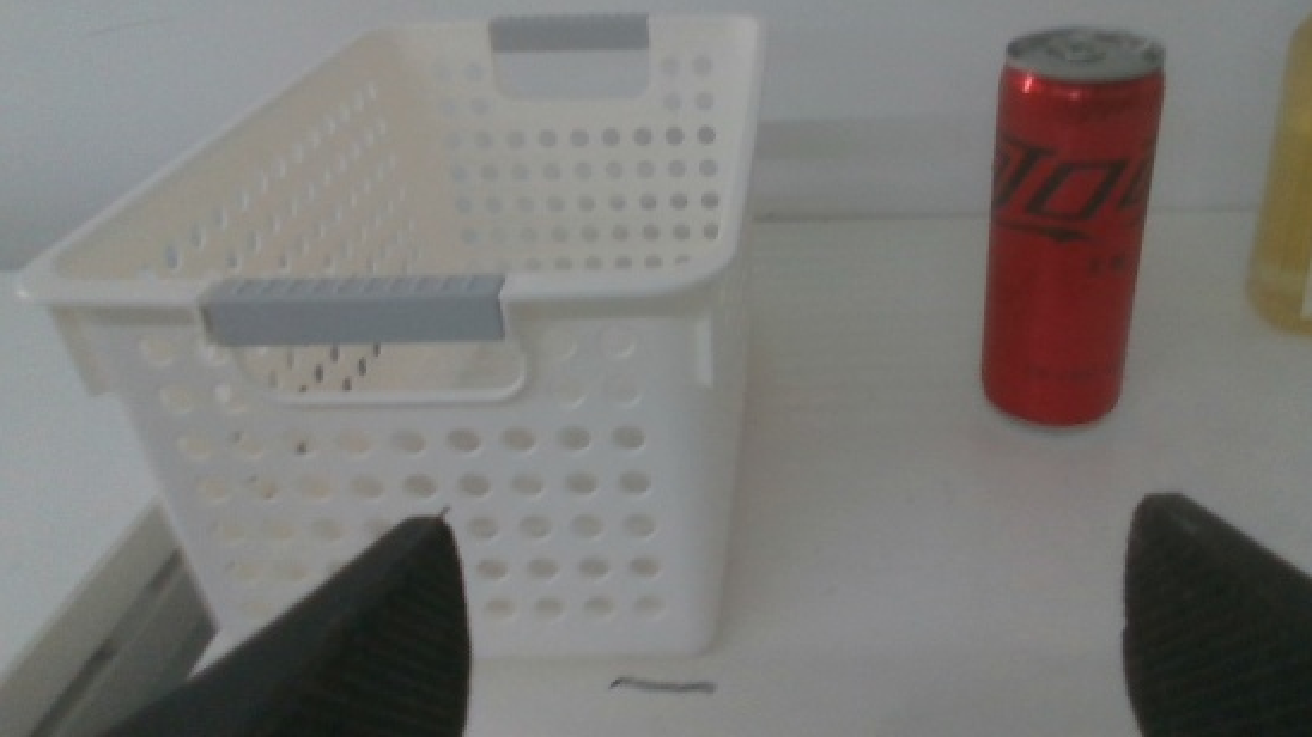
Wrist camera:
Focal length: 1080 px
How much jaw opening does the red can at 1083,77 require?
52mm

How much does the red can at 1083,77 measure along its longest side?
151mm

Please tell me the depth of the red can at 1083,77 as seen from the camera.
353mm

